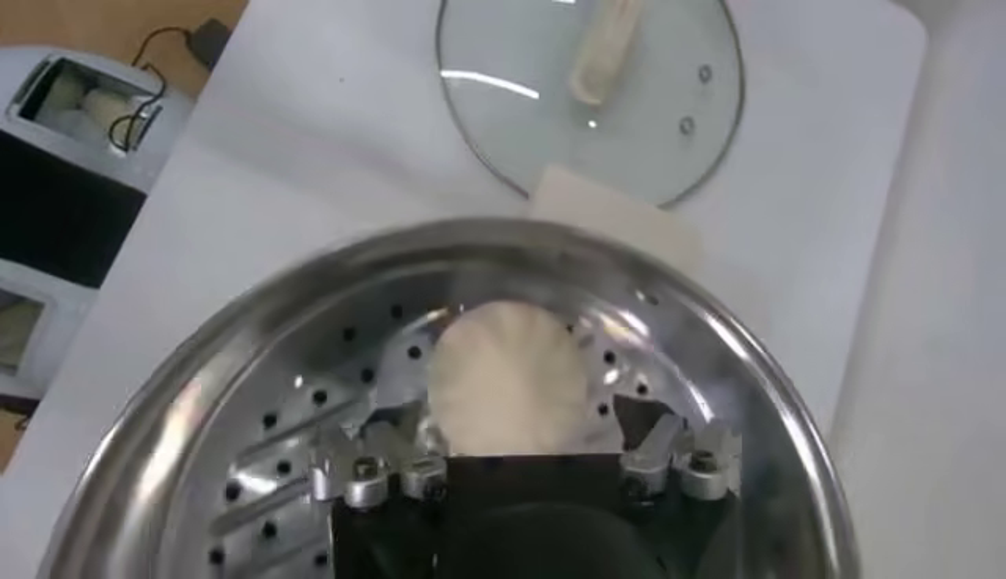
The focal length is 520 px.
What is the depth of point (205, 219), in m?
0.382
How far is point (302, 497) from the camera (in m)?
0.243
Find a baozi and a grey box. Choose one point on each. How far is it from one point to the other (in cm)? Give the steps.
Baozi: at (502, 370), depth: about 22.7 cm
Grey box: at (71, 151), depth: about 79.6 cm
Offset in the image plane: about 72.3 cm
Depth offset = 79.6 - 22.7 = 56.9 cm
Straight-line distance = sqrt(offset in the image plane^2 + depth offset^2) = sqrt(72.3^2 + 56.9^2) = 92.0 cm
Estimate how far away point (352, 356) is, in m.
0.249
